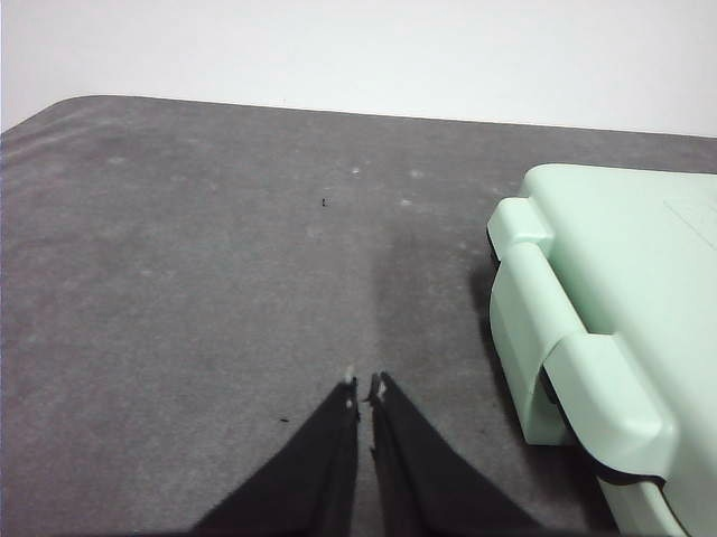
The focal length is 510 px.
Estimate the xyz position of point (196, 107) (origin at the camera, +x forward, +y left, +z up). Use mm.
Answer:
(657, 219, 207)

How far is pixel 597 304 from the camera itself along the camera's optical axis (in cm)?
22.0

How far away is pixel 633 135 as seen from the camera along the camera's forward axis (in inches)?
27.29

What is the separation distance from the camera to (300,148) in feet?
1.849

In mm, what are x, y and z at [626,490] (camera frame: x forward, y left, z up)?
(184, -93, -80)

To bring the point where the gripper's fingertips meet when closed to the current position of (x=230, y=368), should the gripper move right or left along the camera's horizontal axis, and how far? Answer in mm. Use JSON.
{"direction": "left", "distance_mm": 75}

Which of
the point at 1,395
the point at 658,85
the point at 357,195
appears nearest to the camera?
the point at 1,395

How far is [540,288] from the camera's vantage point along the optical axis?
0.242 meters

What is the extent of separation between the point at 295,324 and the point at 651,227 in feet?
0.672

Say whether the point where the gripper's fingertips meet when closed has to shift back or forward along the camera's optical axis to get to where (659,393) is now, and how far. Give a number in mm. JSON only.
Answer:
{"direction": "forward", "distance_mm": 51}

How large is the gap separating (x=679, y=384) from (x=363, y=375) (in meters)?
0.155

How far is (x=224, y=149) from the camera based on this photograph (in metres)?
0.542

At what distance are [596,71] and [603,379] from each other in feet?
1.992

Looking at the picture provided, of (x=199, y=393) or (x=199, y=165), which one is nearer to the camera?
(x=199, y=393)

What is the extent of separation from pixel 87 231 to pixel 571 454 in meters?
0.357

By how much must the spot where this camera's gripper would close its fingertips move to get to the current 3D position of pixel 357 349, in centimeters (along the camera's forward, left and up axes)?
(17.5, 0.6, -1.8)

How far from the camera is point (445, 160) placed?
0.567 metres

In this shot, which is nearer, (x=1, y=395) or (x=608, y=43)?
(x=1, y=395)

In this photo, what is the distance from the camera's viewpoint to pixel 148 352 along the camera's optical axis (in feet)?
0.926

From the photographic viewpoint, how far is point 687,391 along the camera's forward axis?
0.555 feet

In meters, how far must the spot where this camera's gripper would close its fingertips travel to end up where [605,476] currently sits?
0.107

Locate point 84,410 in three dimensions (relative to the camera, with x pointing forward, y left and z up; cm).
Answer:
(24.7, 13.6, -6.8)

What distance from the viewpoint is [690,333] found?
193 mm

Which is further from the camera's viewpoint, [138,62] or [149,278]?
[138,62]

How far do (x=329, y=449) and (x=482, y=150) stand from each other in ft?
1.842

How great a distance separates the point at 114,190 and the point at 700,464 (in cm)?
44.6

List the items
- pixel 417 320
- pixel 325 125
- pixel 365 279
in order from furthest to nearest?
pixel 325 125
pixel 365 279
pixel 417 320
